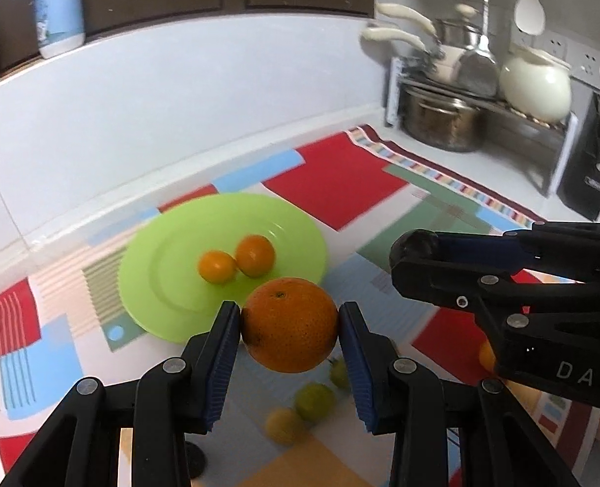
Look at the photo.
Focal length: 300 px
- Estimate how far the spot at (149, 290) lies from the spot at (285, 60) in the physical scene.
- 37.5cm
- From the viewpoint of this shot, is the spot at (350, 273) under 20cm away?
- no
- Which has the lower depth value, the spot at (285, 60) or the spot at (149, 290)?
- the spot at (149, 290)
- the spot at (422, 279) vs the spot at (189, 409), which is further away
- the spot at (422, 279)
- From the camera, how far is the spot at (287, 401)?
- 20.4cm
- How far is the spot at (466, 268) from where the picture was taken?
- 10.9cm
